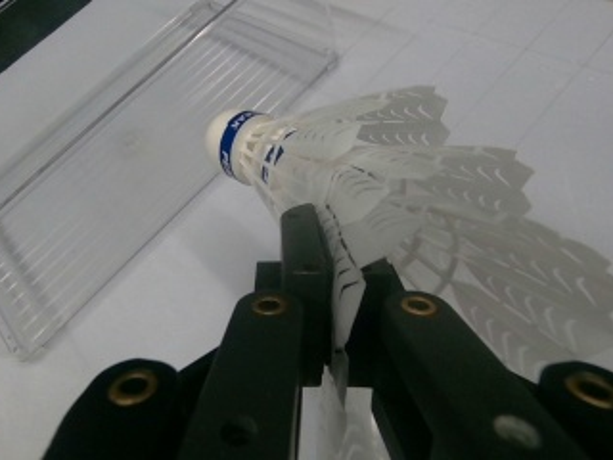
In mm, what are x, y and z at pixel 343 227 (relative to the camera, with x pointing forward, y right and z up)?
(99, 9, 1)

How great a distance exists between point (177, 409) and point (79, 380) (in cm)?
17.4

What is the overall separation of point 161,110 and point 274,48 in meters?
0.09

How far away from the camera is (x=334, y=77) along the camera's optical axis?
25.4 centimetres

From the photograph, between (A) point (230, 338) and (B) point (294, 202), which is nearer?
(A) point (230, 338)

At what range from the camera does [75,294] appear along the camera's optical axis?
219 mm

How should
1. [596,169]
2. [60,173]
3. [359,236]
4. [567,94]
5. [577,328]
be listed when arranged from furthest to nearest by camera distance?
[60,173] > [567,94] > [596,169] > [577,328] > [359,236]

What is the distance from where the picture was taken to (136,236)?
228 millimetres

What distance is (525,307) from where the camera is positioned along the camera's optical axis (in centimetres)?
16.5

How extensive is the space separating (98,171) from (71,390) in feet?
0.44

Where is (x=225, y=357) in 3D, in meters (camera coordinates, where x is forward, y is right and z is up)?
(0.061, -0.012, -0.019)

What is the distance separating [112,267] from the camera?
8.73 inches

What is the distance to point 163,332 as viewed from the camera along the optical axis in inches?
7.76

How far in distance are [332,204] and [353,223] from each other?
1.1 cm

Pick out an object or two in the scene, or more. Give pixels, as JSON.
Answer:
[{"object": "shuttlecock", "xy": [361, 163]}]

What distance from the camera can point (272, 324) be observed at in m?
0.07

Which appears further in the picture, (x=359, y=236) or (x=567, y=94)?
(x=567, y=94)

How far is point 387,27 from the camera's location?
265 millimetres
